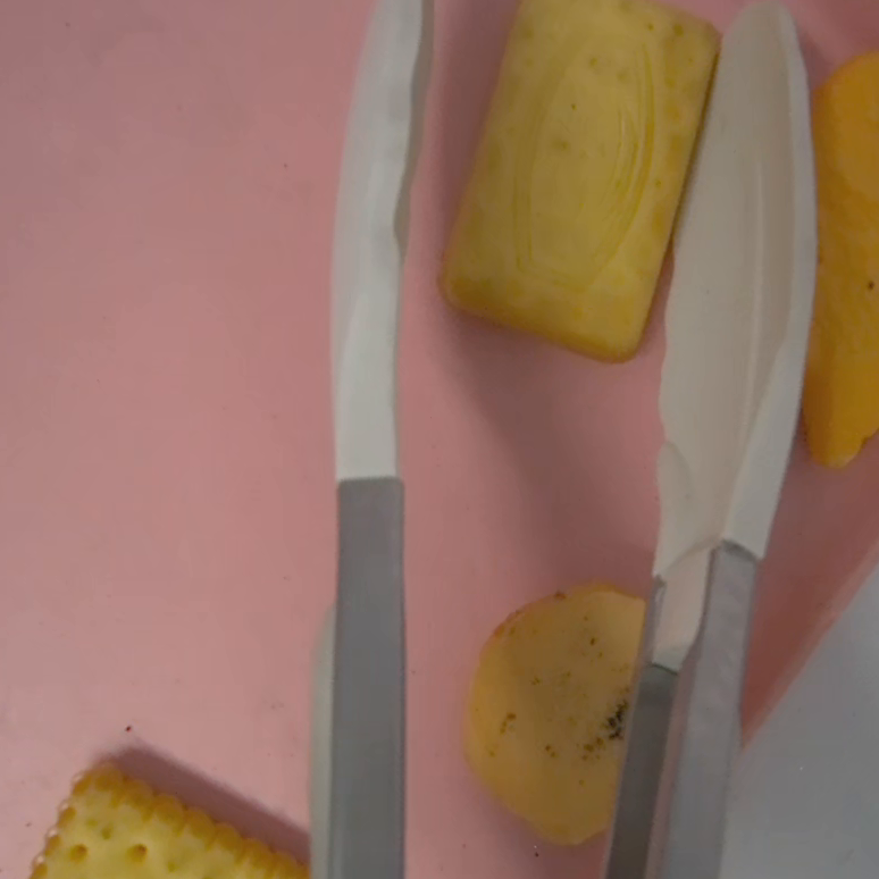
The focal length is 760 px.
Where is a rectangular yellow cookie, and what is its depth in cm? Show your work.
Position in the image: (569, 206)
Endpoints: (482, 133), (681, 191)
Size in the image = √((681 - 482)² + (191 - 133)²) = 207 px
Actual size ≈ 3.6 cm
Depth = focal length · actual size / size in the image = 760 · 3.6 / 207 = 13.2 cm
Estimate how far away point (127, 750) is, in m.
0.134
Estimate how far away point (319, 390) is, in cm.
13.7
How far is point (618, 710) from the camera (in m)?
0.131
